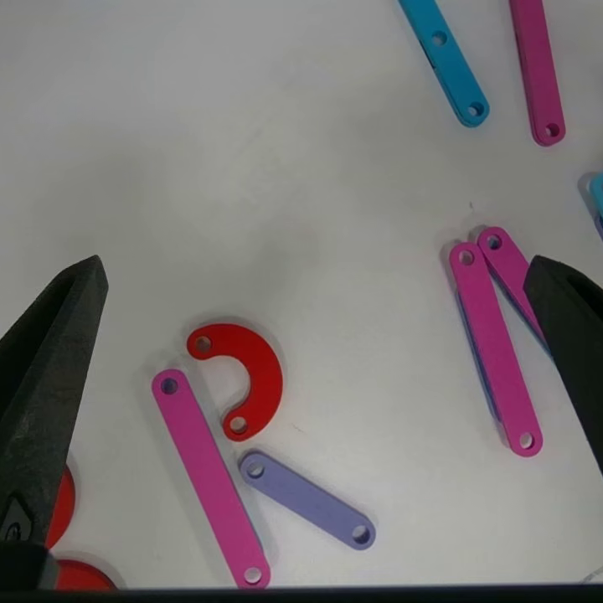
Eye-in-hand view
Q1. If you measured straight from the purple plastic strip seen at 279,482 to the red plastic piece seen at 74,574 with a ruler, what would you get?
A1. 122 mm

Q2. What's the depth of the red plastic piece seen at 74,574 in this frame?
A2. 292 mm

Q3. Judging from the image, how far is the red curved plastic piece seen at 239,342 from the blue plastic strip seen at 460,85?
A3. 209 mm

